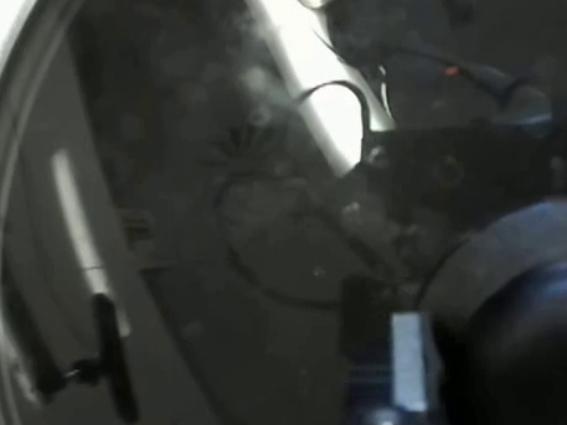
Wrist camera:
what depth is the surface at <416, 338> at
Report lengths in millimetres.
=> 148 mm
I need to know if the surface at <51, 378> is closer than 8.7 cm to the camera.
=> No
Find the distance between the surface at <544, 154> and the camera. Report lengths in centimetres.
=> 18.3 cm
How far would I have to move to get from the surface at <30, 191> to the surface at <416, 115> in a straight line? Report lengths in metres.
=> 0.083 m
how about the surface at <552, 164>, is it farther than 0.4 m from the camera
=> No
